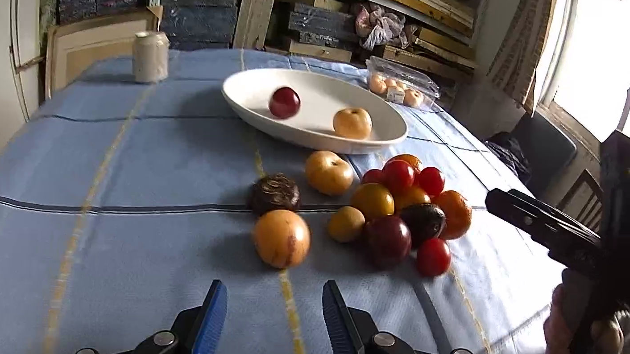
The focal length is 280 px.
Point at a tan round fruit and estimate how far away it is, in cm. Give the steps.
Pixel: (282, 236)
Opposite edges: (274, 210), (289, 267)
Span in the image = sqrt((289 - 274)^2 + (267 - 210)^2) = 59 px
Physical span: about 3.9 cm
Distance = focal length * physical span / span in the image = 280 * 3.9 / 59 = 18.5 cm
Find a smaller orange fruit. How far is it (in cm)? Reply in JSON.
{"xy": [458, 212], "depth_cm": 21.2}
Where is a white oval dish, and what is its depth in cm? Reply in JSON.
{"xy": [247, 92], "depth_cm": 36.8}
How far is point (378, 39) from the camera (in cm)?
112.8
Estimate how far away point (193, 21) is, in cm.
107.3
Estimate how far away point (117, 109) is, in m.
0.317
